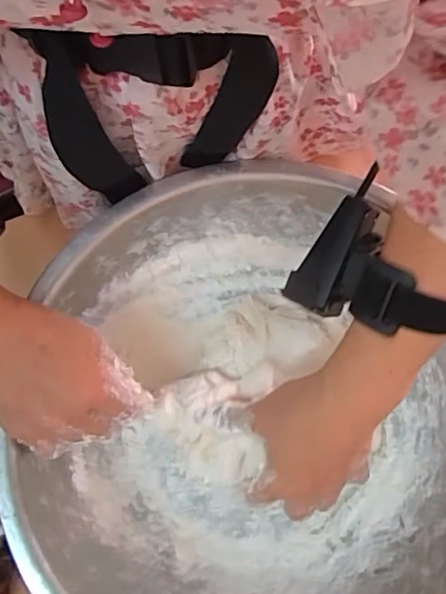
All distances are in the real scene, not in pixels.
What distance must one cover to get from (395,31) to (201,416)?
27.2cm

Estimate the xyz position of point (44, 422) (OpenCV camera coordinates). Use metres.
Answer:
(-0.102, 0.071, 0.304)

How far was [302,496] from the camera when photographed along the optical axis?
328 millimetres

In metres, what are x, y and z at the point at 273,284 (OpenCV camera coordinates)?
(0.045, -0.012, 0.455)

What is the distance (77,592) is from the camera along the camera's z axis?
327 mm

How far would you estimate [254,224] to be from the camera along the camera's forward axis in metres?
0.421

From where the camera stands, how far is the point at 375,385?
0.283 metres

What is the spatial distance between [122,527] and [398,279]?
282mm

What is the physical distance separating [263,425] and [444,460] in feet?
0.526

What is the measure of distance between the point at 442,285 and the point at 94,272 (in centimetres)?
23.8

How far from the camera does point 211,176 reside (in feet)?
1.220

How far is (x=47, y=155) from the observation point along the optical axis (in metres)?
0.341

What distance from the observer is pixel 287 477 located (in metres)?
0.322

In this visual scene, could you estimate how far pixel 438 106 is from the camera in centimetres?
21.2

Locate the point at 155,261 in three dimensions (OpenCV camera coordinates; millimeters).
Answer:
(-53, -29, 423)

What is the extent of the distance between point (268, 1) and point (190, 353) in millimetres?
307

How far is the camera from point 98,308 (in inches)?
16.08

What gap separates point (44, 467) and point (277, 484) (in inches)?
6.29
